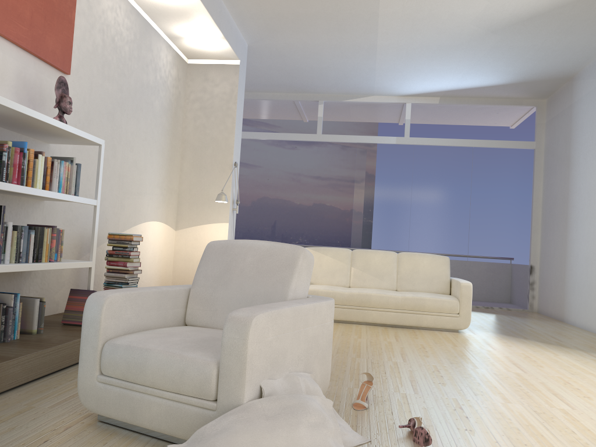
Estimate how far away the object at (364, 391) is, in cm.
284.2
